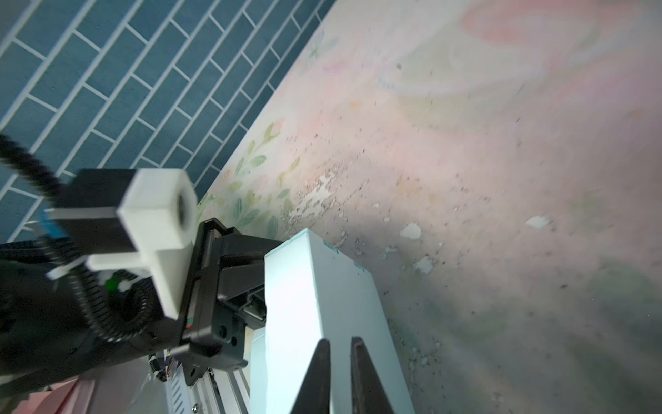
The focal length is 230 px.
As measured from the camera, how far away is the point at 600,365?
14.3cm

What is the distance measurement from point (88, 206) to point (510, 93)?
0.34m

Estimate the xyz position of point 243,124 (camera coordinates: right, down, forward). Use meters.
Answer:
(-0.244, -0.228, 0.614)

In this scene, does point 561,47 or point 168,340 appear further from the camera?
point 561,47

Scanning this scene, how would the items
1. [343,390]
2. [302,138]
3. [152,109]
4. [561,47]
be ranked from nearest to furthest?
[343,390], [561,47], [302,138], [152,109]

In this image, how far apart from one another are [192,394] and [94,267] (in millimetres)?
299

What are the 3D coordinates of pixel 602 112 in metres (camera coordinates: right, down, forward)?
(0.221, -0.082, 0.194)

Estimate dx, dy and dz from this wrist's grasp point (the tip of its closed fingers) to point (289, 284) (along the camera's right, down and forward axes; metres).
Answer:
(-0.028, -0.011, 0.051)

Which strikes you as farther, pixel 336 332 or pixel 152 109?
pixel 152 109

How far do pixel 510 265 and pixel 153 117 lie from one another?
2.157ft

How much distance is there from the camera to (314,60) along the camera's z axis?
0.52 m

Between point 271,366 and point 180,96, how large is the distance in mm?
588

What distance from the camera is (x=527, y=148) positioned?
215mm

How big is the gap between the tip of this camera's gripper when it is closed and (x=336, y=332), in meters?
0.04

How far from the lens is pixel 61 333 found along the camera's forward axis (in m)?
0.14

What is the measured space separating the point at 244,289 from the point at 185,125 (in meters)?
0.54

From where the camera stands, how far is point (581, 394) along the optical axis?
5.63 inches

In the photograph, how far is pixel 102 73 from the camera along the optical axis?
1.407 feet

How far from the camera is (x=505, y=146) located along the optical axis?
22.6 cm

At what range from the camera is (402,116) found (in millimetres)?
313

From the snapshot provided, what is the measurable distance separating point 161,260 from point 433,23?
44.4 centimetres

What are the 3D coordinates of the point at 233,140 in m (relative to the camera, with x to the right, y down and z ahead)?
(-0.270, -0.187, 0.615)

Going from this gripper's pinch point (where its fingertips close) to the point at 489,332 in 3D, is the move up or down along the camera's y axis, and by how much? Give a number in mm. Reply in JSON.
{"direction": "down", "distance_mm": 32}

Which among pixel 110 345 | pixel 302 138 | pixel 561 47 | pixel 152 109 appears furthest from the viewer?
pixel 152 109

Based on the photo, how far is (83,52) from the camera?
40.6cm

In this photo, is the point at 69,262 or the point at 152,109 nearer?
the point at 69,262

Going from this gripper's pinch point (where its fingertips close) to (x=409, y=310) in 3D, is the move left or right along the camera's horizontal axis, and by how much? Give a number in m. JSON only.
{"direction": "right", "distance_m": 0.068}
